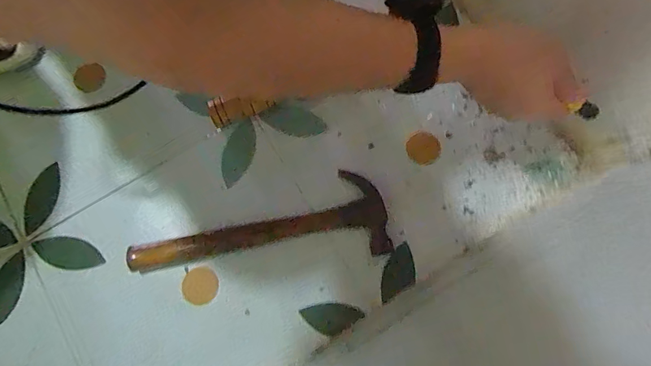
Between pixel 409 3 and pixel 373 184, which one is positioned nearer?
pixel 409 3

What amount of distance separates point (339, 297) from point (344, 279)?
19 millimetres

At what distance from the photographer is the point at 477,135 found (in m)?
0.47

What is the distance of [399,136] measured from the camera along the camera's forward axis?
473 millimetres

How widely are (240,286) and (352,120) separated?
232 mm

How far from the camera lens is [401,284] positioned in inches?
17.02

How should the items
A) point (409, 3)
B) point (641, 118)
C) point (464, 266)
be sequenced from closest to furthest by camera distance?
1. point (409, 3)
2. point (641, 118)
3. point (464, 266)

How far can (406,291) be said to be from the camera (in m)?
0.43

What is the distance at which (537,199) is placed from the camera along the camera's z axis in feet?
1.46

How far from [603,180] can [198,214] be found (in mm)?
433

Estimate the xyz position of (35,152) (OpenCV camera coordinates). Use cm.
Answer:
(-38.6, -4.0, 52.6)

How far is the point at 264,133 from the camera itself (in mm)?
470

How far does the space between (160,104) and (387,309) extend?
0.36 m

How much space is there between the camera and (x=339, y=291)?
1.414ft

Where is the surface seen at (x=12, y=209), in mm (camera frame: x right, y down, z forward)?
(-360, 30, 454)

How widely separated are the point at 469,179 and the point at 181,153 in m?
0.34

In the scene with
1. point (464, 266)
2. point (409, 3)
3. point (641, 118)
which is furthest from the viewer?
point (464, 266)

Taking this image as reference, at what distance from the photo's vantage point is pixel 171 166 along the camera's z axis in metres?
0.46

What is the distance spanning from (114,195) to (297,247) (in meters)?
0.24

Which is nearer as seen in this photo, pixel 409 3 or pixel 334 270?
pixel 409 3

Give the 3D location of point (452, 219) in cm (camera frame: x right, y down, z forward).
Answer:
(14.4, 4.1, 44.8)

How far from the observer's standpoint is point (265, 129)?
1.541 ft

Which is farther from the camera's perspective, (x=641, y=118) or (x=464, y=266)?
(x=464, y=266)
